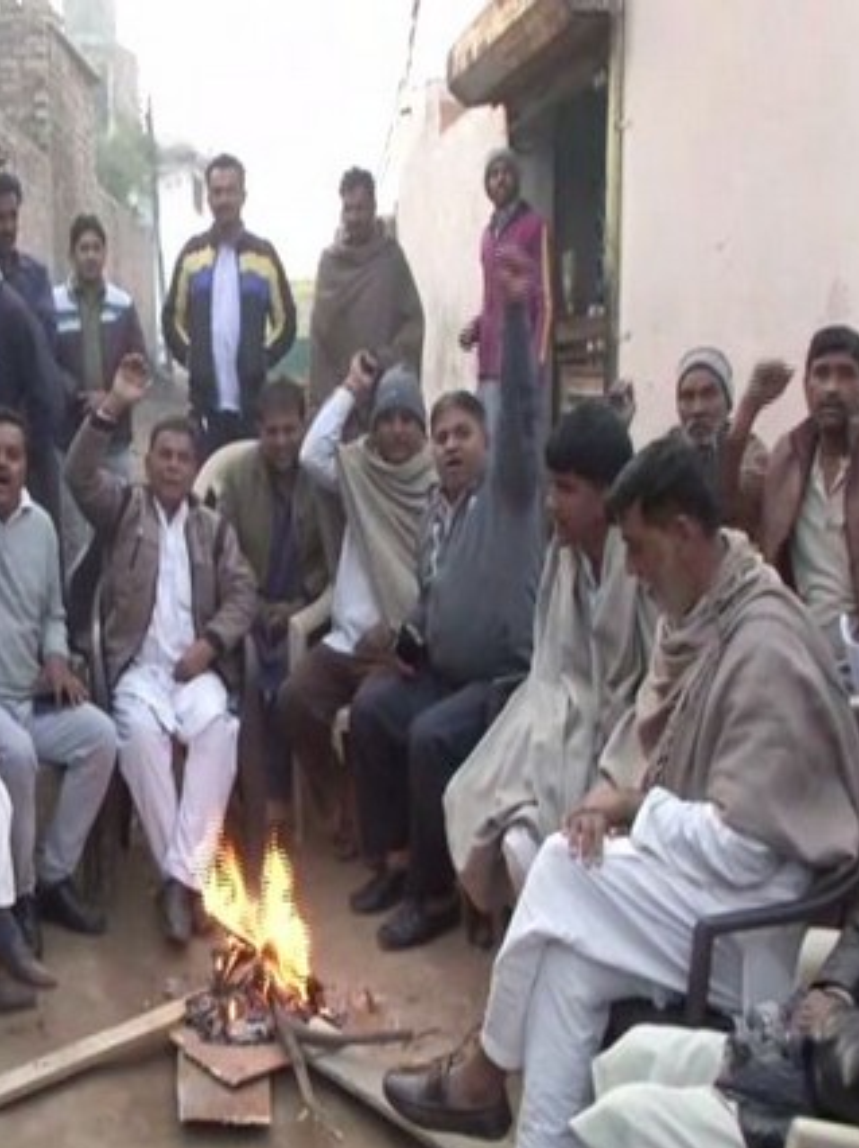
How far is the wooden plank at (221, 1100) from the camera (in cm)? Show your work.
Edges: (174, 1091), (271, 1091)
Physical size ~ 24.2 cm
Size in the image = 271 - 174 = 97 px
Focal length ~ 1460 px
Distance from the camera = focal length * physical size / size in the image = 1460 * 24.2 / 97 = 364.2 cm
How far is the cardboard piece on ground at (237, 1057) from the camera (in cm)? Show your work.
Edges: (172, 1041), (288, 1062)
Physical size ~ 30.7 cm
Size in the image = sqrt((288 - 172)**2 + (1062 - 1041)**2) = 118 px
Distance from the camera = focal length * physical size / size in the image = 1460 * 30.7 / 118 = 379.8 cm
